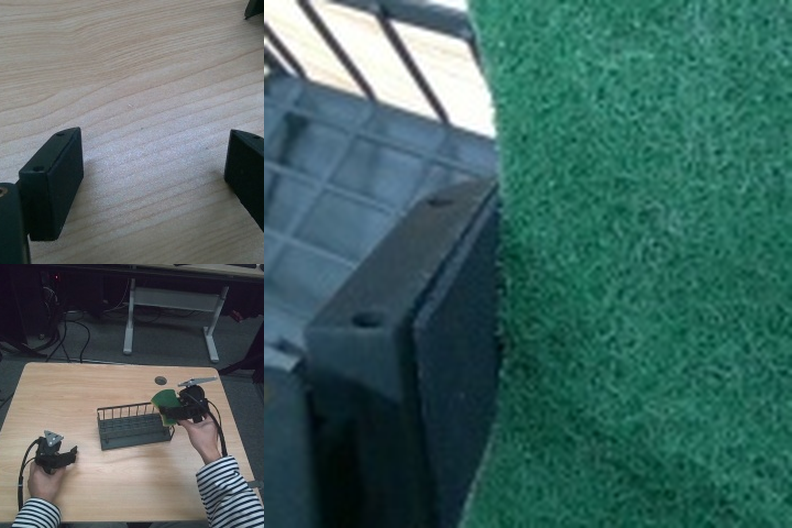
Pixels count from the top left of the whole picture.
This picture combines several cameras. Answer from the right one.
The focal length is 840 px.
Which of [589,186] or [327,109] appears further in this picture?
[327,109]

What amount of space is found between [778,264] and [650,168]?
16 mm

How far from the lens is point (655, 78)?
0.08m

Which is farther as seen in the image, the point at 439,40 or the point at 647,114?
the point at 439,40

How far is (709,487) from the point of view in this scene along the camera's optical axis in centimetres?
7.9

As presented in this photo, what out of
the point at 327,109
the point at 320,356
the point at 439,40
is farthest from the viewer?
the point at 439,40

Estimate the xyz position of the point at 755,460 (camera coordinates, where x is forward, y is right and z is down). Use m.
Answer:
(0.078, 0.021, 0.019)

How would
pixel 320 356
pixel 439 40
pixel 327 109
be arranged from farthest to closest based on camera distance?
1. pixel 439 40
2. pixel 327 109
3. pixel 320 356

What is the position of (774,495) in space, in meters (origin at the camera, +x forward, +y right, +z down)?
(0.077, 0.023, 0.022)

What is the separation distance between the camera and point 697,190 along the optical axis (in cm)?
8.0

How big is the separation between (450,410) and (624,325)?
1.8 centimetres

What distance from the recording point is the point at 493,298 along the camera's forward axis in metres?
0.09

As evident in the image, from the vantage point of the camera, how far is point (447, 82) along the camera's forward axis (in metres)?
0.33

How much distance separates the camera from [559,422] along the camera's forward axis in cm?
8.6

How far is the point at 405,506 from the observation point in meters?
0.07

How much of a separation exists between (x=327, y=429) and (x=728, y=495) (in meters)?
0.04

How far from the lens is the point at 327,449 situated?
0.07 metres

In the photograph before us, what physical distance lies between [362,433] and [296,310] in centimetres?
20.9

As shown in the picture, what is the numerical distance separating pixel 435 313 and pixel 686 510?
30 millimetres

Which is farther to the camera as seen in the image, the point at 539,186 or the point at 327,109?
the point at 327,109

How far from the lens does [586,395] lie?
0.08 m

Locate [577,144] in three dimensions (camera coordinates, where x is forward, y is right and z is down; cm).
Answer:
(8.3, 0.5, -1.2)
